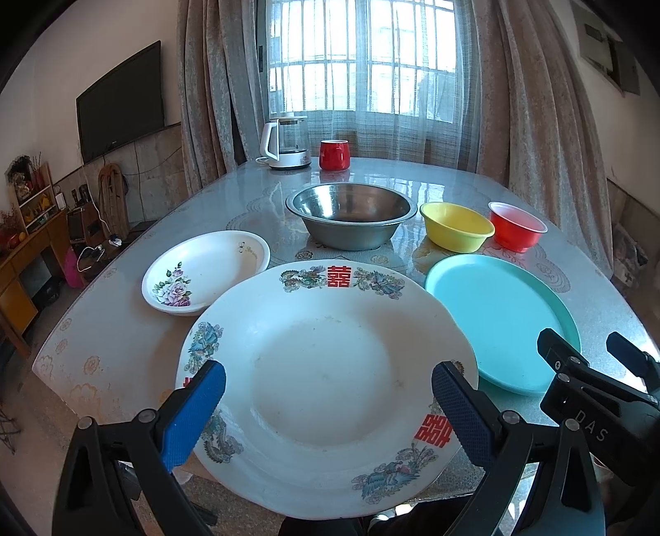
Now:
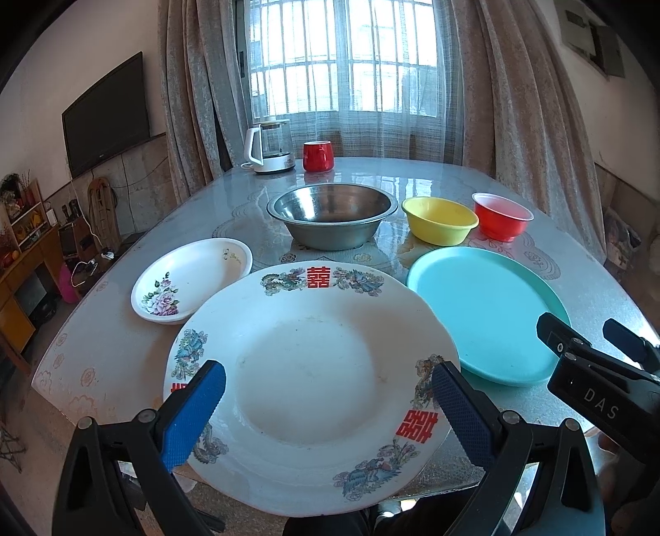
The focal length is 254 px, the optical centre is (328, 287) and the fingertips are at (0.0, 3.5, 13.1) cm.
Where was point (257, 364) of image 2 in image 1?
[272, 363]
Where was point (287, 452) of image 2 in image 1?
[303, 453]
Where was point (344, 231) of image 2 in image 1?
[363, 231]
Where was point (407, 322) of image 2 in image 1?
[426, 326]
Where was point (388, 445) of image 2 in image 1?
[407, 449]
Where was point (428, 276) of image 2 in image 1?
[444, 282]
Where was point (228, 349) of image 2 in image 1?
[242, 345]
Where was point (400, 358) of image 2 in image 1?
[418, 362]
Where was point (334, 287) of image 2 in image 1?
[355, 287]
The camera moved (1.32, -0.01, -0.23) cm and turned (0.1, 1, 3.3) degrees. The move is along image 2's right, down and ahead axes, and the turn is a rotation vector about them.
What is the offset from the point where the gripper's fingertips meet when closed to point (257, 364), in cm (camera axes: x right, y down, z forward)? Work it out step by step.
In image 1: (272, 363)
Lens distortion: too large to triangulate
Depth by eye ≈ 18.4 cm
Right of the camera ≈ -5.5 cm
Down from the camera ≈ 5.9 cm
Offset = (right, down, depth) − fingertips = (-5.5, 5.9, 18.4) − (0.0, 3.5, 13.1) = (-5.5, 2.4, 5.3) cm
Would the fingertips close on that exact spot? no
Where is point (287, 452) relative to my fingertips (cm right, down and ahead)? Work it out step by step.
In image 1: (303, 453)
Lens distortion: too large to triangulate
Depth by eye ≈ 13.0 cm
Right of the camera ≈ -2.5 cm
Down from the camera ≈ 10.0 cm
Offset = (right, down, depth) − fingertips = (-2.5, 10.0, 13.0) − (0.0, 3.5, 13.1) = (-2.5, 6.5, -0.1) cm
Would the fingertips close on that exact spot? no
